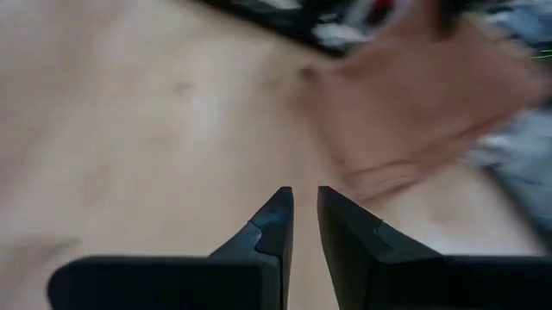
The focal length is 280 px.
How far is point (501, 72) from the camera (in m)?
0.27
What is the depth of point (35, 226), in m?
0.16
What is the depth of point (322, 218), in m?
0.10
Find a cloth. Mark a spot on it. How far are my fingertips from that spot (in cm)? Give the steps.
Where the fingertips would meet: at (304, 202), depth ≈ 10.9 cm
Cloth: at (405, 102), depth ≈ 31.8 cm
Ahead = object depth - fingertip depth = 31.8 - 10.9 = 20.9 cm
Right of the fingertips ≈ 13.6 cm
Down from the fingertips ≈ -7.8 cm
Distance = sqrt(ahead^2 + right^2 + down^2) = sqrt(20.9^2 + 13.6^2 + (-7.8)^2) = 26.1 cm
